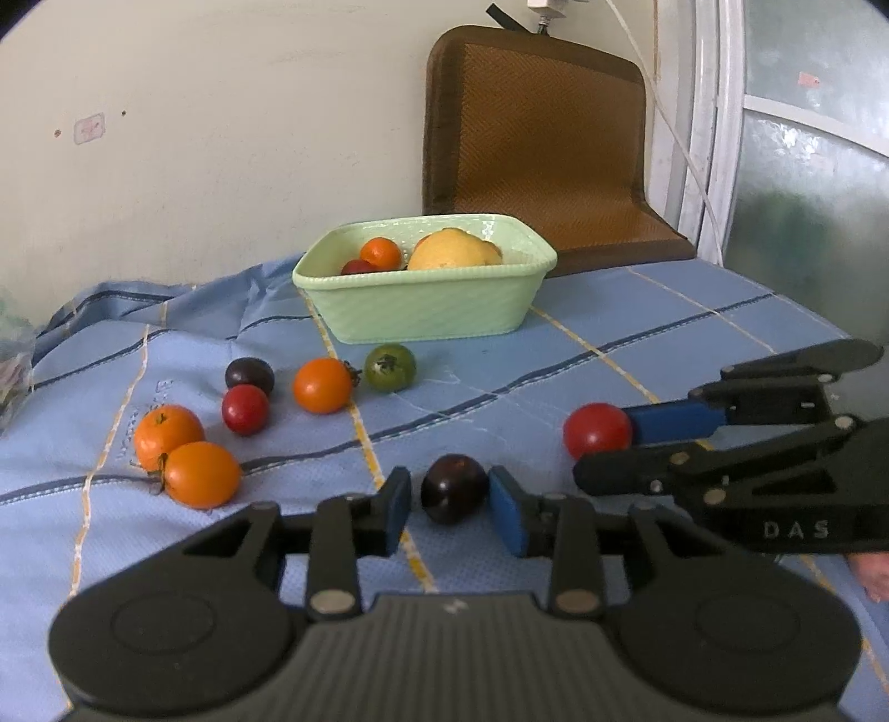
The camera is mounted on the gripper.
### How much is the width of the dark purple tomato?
Best guess: 27 mm.

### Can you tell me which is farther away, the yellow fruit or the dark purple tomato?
Looks like the yellow fruit.

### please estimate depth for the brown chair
Approximately 438 mm.

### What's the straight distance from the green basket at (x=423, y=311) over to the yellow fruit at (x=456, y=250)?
Just about 44 mm.

